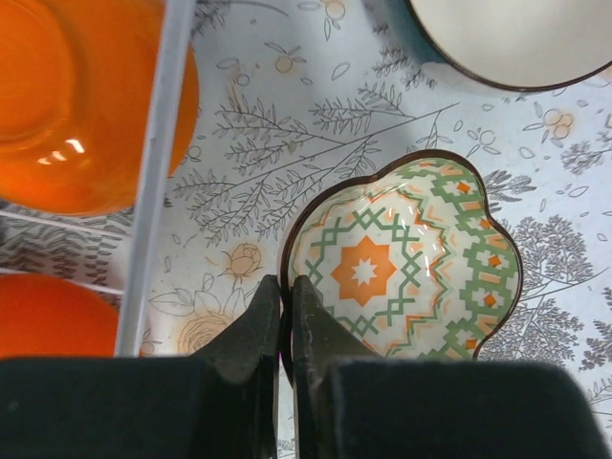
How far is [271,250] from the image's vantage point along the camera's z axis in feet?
0.762

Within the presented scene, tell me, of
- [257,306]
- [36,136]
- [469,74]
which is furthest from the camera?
[469,74]

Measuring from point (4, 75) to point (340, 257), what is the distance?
0.130 m

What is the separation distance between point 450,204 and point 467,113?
0.286 ft

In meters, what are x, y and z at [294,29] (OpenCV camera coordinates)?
(-0.006, -0.102, 0.211)

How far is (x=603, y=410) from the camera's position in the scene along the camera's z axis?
0.875 feet

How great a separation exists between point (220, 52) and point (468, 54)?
11.9cm

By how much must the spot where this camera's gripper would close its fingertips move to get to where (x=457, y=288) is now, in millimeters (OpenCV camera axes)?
(66, 3, 16)

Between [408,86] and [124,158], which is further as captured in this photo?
[408,86]

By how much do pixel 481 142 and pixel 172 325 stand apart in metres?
0.201

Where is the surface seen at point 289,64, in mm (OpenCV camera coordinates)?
(-9, -85, 214)

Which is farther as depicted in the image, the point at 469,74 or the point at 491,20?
the point at 491,20

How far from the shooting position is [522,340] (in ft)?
0.833

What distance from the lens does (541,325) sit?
0.829ft

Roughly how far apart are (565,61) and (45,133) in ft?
0.640

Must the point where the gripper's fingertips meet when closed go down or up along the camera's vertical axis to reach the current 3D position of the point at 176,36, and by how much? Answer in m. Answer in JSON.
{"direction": "up", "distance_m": 0.069}

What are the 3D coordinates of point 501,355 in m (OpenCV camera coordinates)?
(0.119, 0.077, 0.255)

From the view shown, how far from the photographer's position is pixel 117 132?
146 mm

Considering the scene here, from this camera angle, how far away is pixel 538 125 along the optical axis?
23.0 centimetres

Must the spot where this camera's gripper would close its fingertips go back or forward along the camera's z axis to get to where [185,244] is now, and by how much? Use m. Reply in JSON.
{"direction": "forward", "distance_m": 0.079}

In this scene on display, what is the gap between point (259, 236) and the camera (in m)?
0.230

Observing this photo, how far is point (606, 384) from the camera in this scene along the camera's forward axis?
0.263 metres

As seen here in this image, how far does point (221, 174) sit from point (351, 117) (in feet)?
0.249

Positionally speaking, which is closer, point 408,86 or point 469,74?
point 469,74

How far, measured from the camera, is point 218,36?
0.685 feet

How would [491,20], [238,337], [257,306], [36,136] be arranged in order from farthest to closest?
1. [491,20]
2. [36,136]
3. [257,306]
4. [238,337]

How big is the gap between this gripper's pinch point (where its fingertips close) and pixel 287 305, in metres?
0.029
